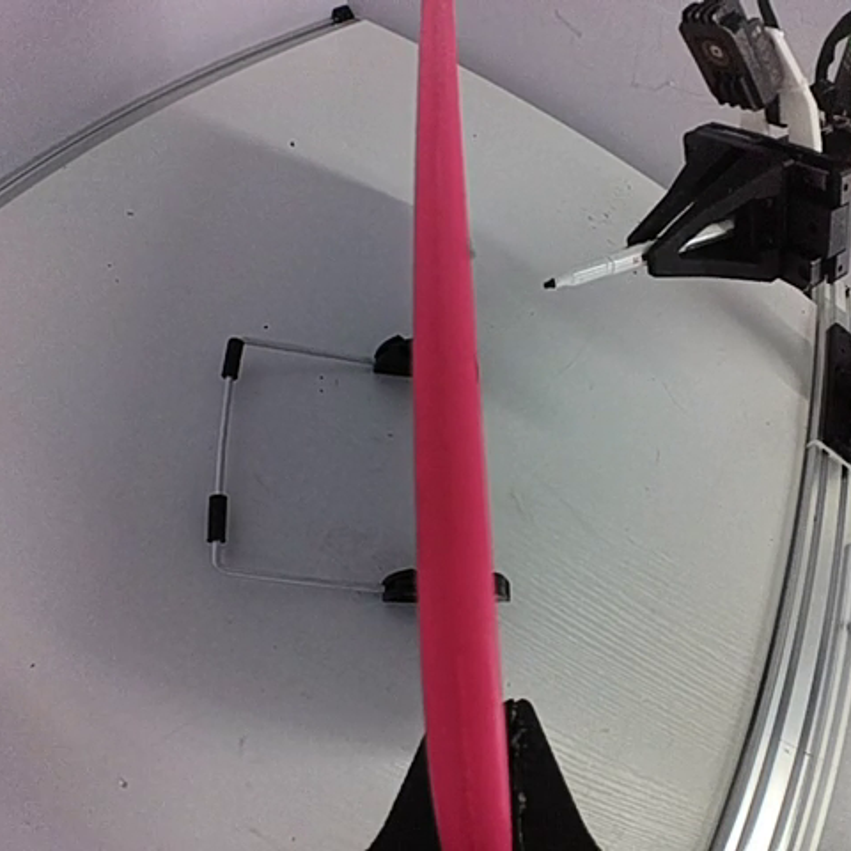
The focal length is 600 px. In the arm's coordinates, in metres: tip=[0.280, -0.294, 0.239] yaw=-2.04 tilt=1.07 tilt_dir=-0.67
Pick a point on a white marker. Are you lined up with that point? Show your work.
White marker: pixel (624, 261)
Spot straight below the gripper: (338, 749)
Error right in the image ≈ 0.082 m
Error up in the image ≈ 0.194 m
Image right, in the arm's axes = (cos(yaw), sin(yaw)) = (cos(-2.04), sin(-2.04)) = (-0.452, -0.892)
Image up, in the arm's axes = (-sin(yaw), cos(yaw)) = (0.892, -0.452)
Move = error right × image right + error up × image up = 0.082 × (-0.452, -0.892) + 0.194 × (0.892, -0.452) = (0.136, -0.161) m
New position = tip + move = (0.280, -0.294) + (0.136, -0.161) = (0.416, -0.455) m
Length of the move = √(0.136² + (-0.161)²) = 0.211 m
Lined up (within 0.02 m)? 0.211 ≥ 0.02, so no
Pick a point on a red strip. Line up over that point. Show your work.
Red strip: pixel (460, 761)
Spot straight below the gripper: (338, 749)
Error right in the image ≈ -0.017 m (measured in the arm's xy plane; from this camera angle, the point appears right of the landing spot)
Error up in the image ≈ -0.009 m
Image right, in the arm's axes = (cos(yaw), sin(yaw)) = (cos(-2.04), sin(-2.04)) = (-0.452, -0.892)
Image up, in the arm's axes = (-sin(yaw), cos(yaw)) = (0.892, -0.452)
Move = error right × image right + error up × image up = -0.017 × (-0.452, -0.892) + (-0.009) × (0.892, -0.452) = (0.000, 0.019) m
New position = tip + move = (0.280, -0.294) + (0.000, 0.019) = (0.280, -0.275) m
Length of the move = √(0.000² + 0.019²) = 0.019 m
Lined up before moving (within 0.02 m)? 0.019 < 0.02, so yes
